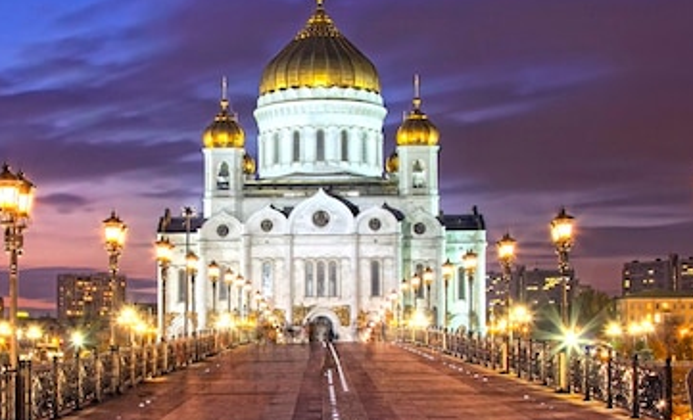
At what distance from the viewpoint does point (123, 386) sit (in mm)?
31978

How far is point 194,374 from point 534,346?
368 inches

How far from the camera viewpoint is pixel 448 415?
25.0 metres

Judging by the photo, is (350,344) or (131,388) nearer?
(131,388)

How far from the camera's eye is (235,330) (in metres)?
73.4

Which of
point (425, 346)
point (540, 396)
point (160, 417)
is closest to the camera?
point (160, 417)

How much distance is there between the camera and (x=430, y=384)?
34852 millimetres

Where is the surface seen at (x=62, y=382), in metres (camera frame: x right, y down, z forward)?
(-4.97, 3.03, 24.67)

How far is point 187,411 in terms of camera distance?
84.7 ft

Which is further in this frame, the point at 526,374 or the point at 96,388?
the point at 526,374

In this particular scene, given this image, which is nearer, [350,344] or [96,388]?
[96,388]

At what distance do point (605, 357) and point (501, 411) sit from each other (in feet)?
11.5

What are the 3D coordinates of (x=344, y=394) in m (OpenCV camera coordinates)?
(-0.04, 3.99, 30.86)

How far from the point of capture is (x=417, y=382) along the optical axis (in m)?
35.7

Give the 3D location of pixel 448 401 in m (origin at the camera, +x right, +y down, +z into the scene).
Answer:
(2.02, 3.82, 28.52)

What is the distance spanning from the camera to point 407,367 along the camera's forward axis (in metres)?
44.9

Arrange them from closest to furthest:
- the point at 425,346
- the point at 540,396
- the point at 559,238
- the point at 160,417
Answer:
1. the point at 160,417
2. the point at 540,396
3. the point at 559,238
4. the point at 425,346

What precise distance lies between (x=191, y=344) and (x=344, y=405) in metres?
21.0

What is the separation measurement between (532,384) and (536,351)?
6.62ft

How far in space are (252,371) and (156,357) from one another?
4435mm

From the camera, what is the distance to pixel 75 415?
24662 mm

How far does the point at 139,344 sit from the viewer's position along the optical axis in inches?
1466

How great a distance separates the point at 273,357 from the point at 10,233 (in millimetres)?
31842
